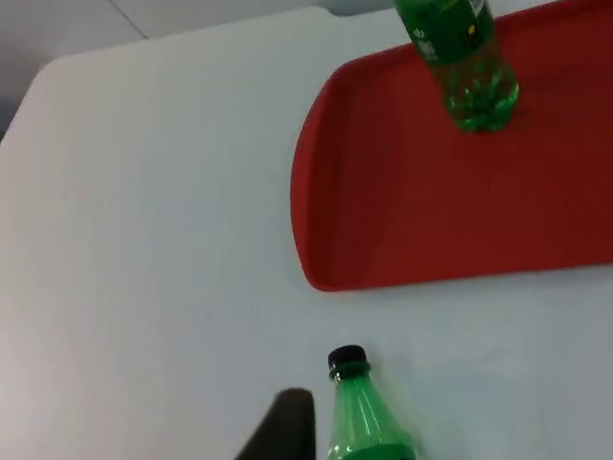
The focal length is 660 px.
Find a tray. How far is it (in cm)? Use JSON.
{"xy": [404, 199], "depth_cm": 57.3}
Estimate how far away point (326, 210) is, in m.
0.596
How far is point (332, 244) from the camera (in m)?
0.582
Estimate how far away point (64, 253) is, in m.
0.766
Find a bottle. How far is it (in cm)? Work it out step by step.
Position in the image: (445, 13)
Opposite edges: (424, 60), (494, 30)
Size in pixels = √((494 - 424)² + (60 - 30)²) = 76 px
Real size ≈ 5.4 cm
Depth = focal length × real size / size in pixels = 660 × 5.4 / 76 = 46.9 cm
